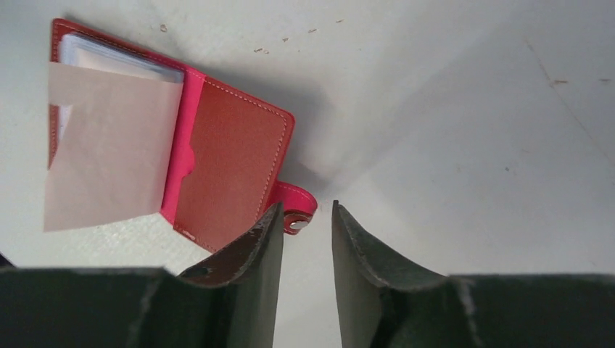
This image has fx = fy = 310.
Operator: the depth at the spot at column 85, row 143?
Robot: 16.4 centimetres
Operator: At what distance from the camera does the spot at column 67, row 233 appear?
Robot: 24.3 centimetres
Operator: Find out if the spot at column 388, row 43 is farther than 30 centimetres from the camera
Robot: no
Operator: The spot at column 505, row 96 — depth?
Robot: 16.2 centimetres
